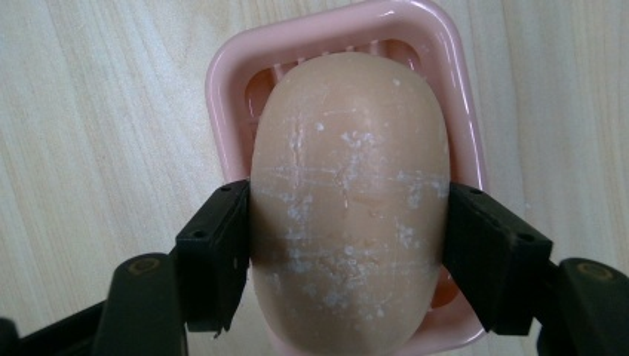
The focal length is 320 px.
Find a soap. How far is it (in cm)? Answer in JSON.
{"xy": [349, 206], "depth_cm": 7.4}
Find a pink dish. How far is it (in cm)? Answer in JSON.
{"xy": [223, 89], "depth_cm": 10.4}
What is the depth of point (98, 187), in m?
0.142
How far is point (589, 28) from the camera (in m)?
0.129
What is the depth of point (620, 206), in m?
0.139
